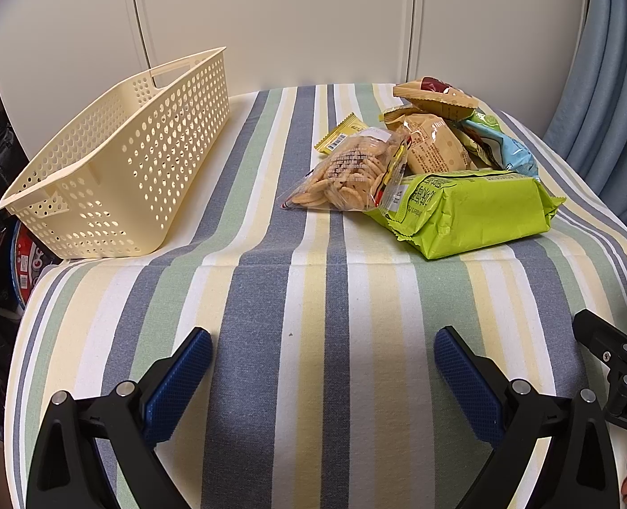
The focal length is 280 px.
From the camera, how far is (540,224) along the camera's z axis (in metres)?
0.14

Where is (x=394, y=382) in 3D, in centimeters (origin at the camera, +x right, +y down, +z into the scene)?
(3.2, 5.1, 9.8)

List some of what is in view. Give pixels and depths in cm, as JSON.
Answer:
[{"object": "large lime-green packet", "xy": [472, 211], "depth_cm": 13.1}, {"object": "tan packet", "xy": [435, 143], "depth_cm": 20.4}, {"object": "light blue packet", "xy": [514, 153], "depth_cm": 20.5}, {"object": "striped cloth", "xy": [324, 300], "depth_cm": 12.2}, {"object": "cream perforated basket", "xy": [119, 162], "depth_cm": 13.2}, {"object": "brown packet", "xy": [435, 95], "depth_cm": 19.6}]

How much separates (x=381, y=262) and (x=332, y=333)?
46 mm

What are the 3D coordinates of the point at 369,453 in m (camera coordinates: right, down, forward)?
(0.020, 0.074, 0.082)

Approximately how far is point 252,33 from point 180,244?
1.151 feet

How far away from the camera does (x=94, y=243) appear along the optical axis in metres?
0.17

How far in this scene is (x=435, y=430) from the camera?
0.08 metres

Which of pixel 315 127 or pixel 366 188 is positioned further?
pixel 315 127

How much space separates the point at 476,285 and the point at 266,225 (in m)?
0.15

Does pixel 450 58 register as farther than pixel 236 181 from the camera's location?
Yes

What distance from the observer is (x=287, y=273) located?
5.23 inches

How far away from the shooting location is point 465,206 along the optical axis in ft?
0.42

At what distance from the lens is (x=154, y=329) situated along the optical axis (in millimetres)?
114

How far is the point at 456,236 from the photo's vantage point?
131 mm

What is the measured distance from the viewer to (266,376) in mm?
102

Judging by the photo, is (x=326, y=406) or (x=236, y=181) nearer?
(x=326, y=406)

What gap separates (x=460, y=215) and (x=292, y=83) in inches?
15.26
